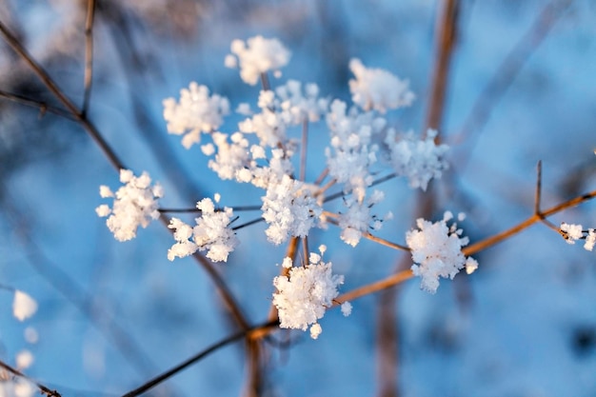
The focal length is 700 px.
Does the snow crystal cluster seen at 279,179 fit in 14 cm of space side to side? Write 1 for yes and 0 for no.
1
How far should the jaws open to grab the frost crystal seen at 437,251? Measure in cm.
Approx. 1.0 cm.
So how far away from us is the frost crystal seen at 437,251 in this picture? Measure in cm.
Approx. 10.8 cm.
